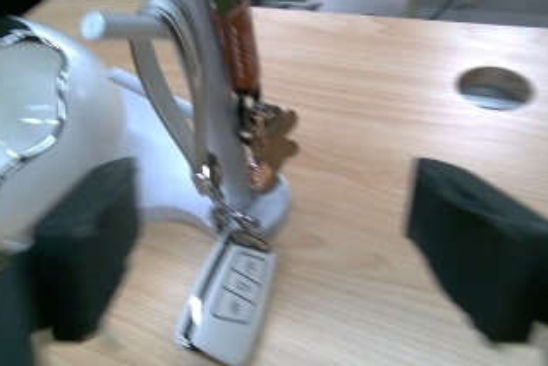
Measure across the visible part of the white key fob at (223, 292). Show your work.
Actual size ≈ 3.9 cm
Endpoints: (196, 282), (265, 309)
Size in pixels = sqrt((265 - 196)^2 + (309 - 282)^2) = 74 px
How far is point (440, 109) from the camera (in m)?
0.27
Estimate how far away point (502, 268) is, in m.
0.06
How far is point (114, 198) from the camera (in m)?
0.07
